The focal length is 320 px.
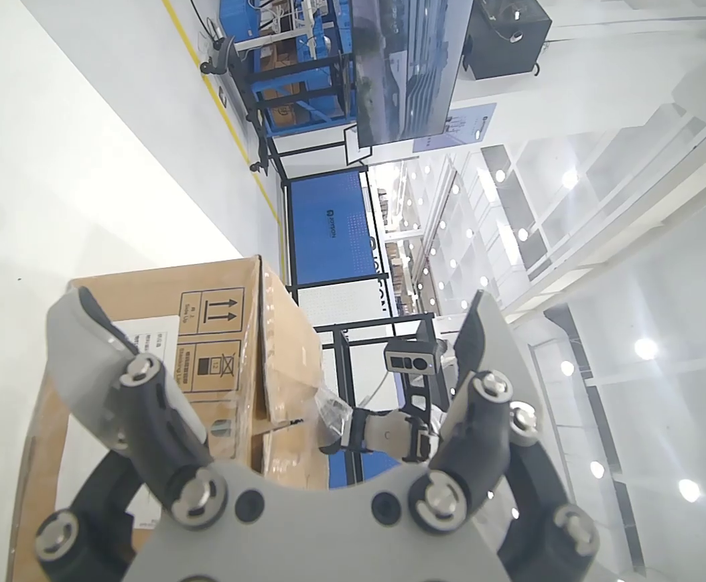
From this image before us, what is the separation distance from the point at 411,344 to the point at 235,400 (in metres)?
0.267

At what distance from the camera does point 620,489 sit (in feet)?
14.150

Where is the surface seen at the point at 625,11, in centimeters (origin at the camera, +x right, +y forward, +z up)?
(288.3, 319.7, 292.4)

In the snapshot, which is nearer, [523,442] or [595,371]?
[523,442]

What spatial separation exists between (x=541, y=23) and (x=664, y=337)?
14.136 ft

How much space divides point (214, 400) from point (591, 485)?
6208 mm

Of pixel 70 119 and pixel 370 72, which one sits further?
pixel 370 72

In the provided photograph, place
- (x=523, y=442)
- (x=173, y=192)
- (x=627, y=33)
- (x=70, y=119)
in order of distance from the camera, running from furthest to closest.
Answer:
(x=627, y=33) → (x=173, y=192) → (x=70, y=119) → (x=523, y=442)

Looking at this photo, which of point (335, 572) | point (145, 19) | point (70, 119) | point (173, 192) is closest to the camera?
point (335, 572)

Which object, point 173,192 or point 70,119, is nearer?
point 70,119

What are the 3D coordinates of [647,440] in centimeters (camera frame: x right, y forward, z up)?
(379.2, 425.8, -191.9)

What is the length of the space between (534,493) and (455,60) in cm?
299.7

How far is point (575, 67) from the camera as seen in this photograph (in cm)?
329.0

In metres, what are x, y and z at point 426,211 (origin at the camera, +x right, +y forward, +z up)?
(1.266, 5.661, 1.369)

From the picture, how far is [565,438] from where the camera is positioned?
17.190ft

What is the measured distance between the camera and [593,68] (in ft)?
10.777

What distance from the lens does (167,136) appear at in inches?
59.42

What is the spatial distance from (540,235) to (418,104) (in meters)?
3.509

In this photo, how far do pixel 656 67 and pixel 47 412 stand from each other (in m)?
5.234

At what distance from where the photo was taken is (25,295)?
19.7cm

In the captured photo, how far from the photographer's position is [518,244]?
539.3 cm

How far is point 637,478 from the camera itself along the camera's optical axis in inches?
161.47

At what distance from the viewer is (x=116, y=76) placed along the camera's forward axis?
1158mm
